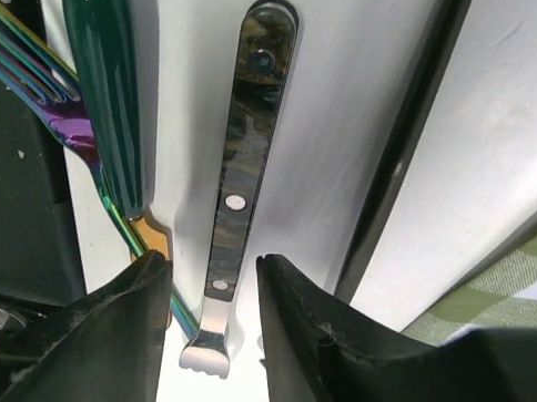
Asked which side of the dark marbled handle @ [269, 30] the iridescent fork @ [51, 95] is on, which answer would be the truth, left or right?
Answer:
left
Sorting the image centre and the green-and-white checked cloth @ [527, 289] by x descending, which comes first, the object or the centre?
Answer:
the object
Would cropping away the right half of this picture keep the iridescent fork @ [51, 95] in view?
Answer:
yes
